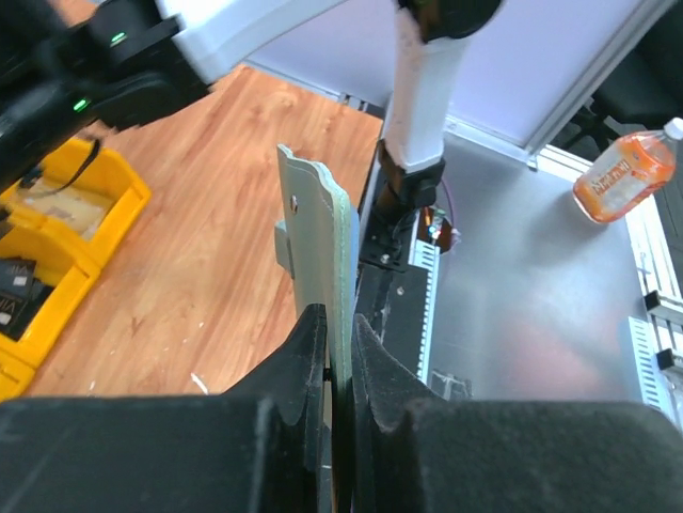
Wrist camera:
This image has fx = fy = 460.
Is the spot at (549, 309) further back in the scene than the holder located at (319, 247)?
Yes.
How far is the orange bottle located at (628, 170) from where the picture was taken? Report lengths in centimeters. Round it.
76 cm.
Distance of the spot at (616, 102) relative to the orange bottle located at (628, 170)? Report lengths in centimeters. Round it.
157 cm.
